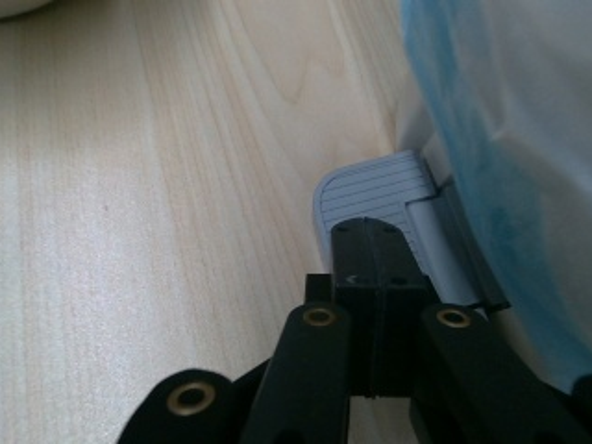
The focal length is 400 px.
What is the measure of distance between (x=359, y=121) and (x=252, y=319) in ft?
0.264

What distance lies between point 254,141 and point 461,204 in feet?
0.232

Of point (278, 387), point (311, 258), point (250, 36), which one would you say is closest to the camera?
point (278, 387)

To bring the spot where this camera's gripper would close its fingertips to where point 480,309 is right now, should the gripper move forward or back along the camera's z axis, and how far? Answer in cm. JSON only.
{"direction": "back", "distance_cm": 2.0}

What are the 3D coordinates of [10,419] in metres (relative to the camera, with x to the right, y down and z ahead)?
(-0.069, 0.047, 0.101)

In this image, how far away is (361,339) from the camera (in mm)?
73

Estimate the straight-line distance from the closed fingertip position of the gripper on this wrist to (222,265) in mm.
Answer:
39

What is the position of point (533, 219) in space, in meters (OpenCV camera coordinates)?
(0.041, 0.000, 0.067)

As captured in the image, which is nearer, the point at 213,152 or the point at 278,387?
the point at 278,387

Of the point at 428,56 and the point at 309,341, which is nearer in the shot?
the point at 309,341

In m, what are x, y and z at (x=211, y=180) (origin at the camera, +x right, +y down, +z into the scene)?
(-0.027, -0.013, 0.131)

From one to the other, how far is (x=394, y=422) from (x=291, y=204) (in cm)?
7.1

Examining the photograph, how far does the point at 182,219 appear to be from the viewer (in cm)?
12.5

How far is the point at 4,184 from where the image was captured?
12.2cm

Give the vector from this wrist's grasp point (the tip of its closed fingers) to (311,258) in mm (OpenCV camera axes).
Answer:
(-11, 5, 14)

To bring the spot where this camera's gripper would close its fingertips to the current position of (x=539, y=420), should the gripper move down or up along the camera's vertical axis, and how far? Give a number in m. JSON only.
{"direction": "down", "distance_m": 0.017}

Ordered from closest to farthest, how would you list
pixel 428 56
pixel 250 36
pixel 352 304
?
pixel 352 304 → pixel 428 56 → pixel 250 36

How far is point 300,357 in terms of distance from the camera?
0.057 m

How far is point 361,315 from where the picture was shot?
72 millimetres

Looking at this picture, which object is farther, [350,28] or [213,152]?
[350,28]

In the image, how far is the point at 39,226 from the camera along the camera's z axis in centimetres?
11.9

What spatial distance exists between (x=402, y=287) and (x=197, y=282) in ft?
0.221

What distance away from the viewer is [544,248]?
0.067 meters

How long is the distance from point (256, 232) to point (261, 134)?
0.036 m

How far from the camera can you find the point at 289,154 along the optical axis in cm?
13.8

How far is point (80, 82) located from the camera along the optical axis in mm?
139

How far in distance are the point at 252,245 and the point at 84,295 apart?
4.8 centimetres
